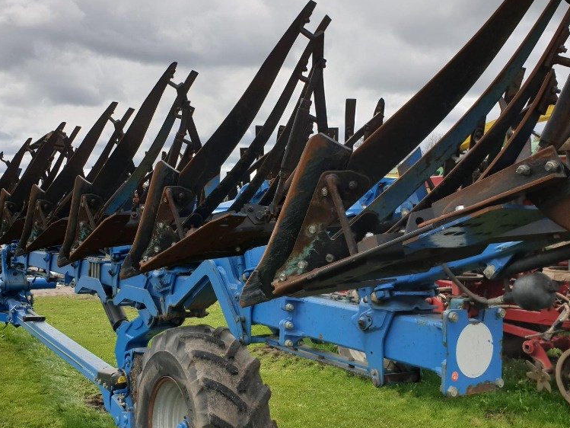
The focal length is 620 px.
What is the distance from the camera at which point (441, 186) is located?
229cm

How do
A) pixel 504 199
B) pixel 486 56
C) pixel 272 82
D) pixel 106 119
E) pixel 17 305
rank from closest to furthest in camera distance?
pixel 504 199 < pixel 486 56 < pixel 272 82 < pixel 106 119 < pixel 17 305

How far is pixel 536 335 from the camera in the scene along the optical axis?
5.82 m

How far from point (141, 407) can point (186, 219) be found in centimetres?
116

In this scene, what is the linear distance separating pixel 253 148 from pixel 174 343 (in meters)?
1.10

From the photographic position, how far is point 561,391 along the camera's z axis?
5.26 meters

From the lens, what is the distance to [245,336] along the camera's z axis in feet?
12.9

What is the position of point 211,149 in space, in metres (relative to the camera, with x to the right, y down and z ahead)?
(-0.36, -0.32, 3.04)

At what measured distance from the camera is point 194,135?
3.99 metres

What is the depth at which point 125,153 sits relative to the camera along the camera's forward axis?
4.25 metres

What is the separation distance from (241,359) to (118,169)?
1803mm

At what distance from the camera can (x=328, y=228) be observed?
6.60ft

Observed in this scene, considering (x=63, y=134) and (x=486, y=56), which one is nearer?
(x=486, y=56)

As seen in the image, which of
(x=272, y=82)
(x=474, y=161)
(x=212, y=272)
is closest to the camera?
(x=474, y=161)

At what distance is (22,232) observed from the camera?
5533mm

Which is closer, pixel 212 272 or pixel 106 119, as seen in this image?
pixel 212 272

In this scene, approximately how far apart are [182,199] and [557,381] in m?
3.92

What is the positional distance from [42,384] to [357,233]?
5.30m

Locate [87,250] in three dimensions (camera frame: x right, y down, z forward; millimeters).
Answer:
(-1259, 230, 3915)

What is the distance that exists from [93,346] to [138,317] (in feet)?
15.3

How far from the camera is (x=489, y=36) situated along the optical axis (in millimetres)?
1845

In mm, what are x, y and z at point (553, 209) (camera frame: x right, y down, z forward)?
(707, -11, 1635)

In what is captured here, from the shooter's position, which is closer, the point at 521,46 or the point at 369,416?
the point at 521,46
